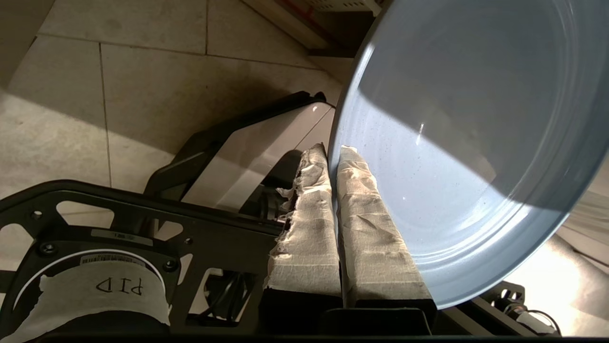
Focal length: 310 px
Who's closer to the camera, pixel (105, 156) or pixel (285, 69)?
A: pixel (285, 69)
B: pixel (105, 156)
B
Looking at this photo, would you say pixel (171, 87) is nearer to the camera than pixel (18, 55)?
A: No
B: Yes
A
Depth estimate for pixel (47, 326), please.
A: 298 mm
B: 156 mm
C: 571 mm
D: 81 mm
B
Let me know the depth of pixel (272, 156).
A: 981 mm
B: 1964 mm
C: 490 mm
C
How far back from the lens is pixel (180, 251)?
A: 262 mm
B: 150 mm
A
